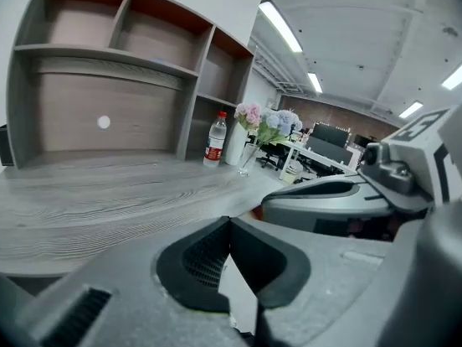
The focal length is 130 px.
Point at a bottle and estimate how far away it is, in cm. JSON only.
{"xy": [215, 139], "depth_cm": 48.1}
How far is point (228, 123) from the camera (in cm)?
65.4
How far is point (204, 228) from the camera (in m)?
0.083
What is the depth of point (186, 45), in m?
0.418
